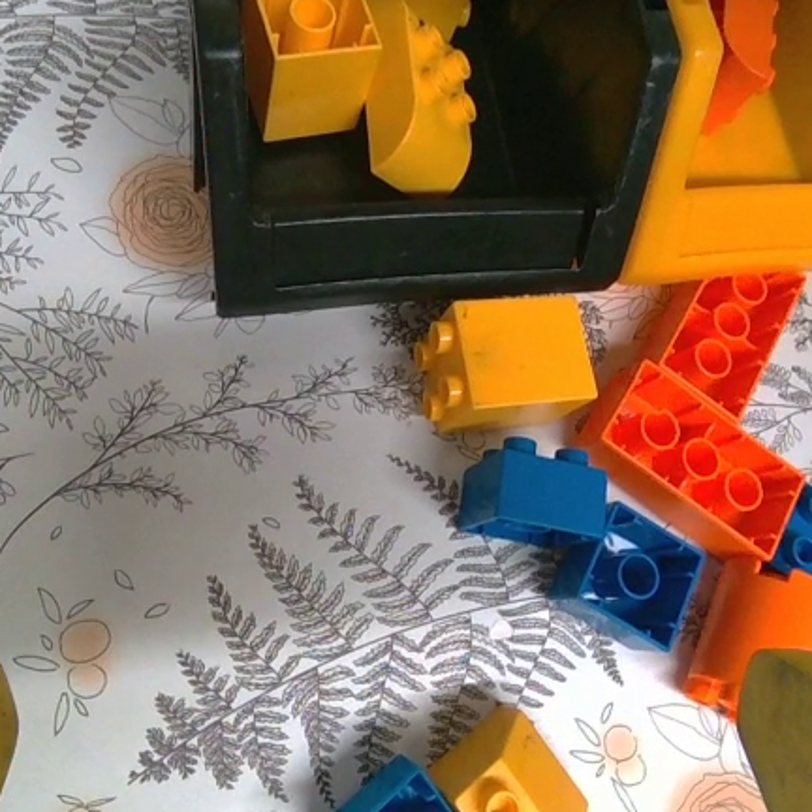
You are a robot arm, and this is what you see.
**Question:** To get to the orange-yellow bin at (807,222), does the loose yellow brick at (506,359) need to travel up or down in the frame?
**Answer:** up

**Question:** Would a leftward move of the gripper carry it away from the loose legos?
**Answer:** Yep.

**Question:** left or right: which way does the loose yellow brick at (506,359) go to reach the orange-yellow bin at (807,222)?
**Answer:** right

